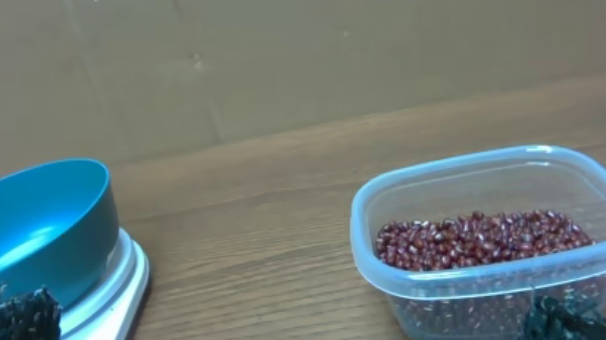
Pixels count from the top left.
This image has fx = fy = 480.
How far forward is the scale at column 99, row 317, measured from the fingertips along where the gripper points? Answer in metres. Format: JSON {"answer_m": 0.19}
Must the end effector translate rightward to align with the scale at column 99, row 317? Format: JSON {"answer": false}
